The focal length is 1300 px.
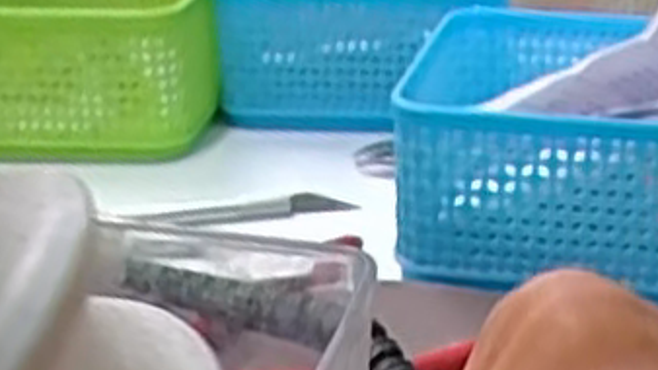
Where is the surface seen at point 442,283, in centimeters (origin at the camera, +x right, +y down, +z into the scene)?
(3.7, 3.2, 41.7)

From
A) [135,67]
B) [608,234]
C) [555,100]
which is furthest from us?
[135,67]

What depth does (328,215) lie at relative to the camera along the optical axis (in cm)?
49.2

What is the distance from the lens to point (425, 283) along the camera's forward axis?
16.48 inches

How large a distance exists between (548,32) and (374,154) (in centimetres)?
8.6

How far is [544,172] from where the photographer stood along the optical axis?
0.40 meters

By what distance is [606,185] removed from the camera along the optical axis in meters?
0.40

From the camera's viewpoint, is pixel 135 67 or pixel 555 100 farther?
pixel 135 67

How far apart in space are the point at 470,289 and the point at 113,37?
0.19m

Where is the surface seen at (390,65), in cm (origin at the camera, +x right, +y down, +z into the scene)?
(2.6, -5.1, 55.7)

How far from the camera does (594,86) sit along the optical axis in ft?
1.49

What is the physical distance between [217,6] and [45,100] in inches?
3.23

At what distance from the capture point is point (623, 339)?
0.551 ft

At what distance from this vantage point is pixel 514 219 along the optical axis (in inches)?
16.08

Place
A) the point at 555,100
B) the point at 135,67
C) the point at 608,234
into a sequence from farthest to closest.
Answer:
the point at 135,67
the point at 555,100
the point at 608,234

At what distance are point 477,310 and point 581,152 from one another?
6.1 cm

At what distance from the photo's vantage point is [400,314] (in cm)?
42.2

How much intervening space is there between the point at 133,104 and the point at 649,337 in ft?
1.26

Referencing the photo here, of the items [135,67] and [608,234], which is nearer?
[608,234]

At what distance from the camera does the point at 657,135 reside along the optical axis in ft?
1.26

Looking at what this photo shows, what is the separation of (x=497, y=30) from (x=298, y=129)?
105 millimetres

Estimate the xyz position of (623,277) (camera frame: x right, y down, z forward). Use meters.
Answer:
(0.094, 0.030, 0.407)
